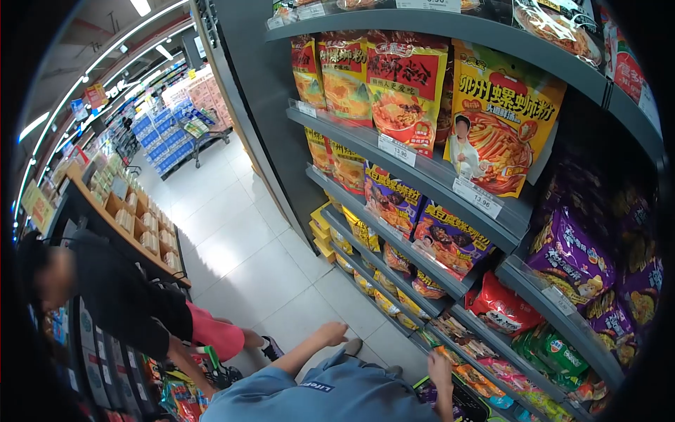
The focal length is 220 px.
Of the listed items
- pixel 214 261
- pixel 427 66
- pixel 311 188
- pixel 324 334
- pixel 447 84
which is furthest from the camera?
pixel 214 261

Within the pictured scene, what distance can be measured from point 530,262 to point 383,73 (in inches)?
18.14

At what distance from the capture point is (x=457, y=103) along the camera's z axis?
0.31 m

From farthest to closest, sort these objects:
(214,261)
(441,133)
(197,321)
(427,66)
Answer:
(214,261) > (197,321) > (441,133) > (427,66)

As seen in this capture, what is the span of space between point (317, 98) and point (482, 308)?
817 mm

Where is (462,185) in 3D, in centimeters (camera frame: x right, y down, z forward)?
(21.0, -3.8, 33.6)

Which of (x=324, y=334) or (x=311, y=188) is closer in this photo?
(x=324, y=334)

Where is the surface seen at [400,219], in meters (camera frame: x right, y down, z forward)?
(0.167, 0.036, 0.614)

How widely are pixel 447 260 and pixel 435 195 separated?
240mm

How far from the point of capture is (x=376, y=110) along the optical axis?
1.434 ft

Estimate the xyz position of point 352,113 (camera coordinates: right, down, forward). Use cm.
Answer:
(2.5, -24.1, 51.7)

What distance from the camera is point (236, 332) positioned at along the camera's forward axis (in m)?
0.87

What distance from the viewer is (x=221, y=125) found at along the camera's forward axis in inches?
141.54

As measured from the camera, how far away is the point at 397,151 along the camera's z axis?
16.81 inches

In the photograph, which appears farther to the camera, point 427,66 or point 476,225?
point 476,225

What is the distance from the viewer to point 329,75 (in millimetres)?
480

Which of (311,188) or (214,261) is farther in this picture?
(214,261)

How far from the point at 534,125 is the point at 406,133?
260 mm

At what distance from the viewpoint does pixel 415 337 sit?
46.59 inches

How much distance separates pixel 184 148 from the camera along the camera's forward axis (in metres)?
3.27

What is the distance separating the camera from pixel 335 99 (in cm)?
51.9

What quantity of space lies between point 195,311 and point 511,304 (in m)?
1.17

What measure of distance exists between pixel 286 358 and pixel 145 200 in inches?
103.42
